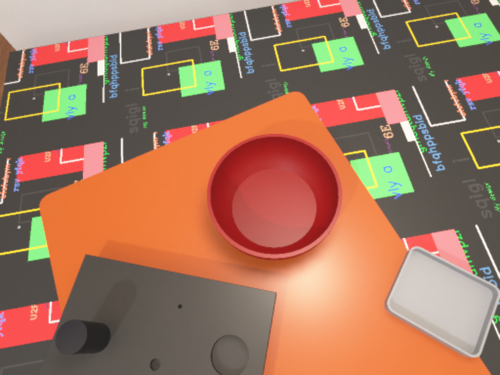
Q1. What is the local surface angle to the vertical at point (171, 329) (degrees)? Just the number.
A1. 90

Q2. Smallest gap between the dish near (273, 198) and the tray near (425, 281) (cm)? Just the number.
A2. 8.3

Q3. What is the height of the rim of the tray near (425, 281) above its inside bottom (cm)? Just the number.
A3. 0.9

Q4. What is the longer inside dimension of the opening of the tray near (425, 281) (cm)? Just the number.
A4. 8.6

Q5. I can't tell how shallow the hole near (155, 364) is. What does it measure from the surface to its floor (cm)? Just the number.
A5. 0.7

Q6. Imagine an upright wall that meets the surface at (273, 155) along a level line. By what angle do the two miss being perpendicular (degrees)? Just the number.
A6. 59

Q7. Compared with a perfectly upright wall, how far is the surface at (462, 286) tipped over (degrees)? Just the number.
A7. 90

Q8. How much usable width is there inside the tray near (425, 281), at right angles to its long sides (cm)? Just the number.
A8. 7.1

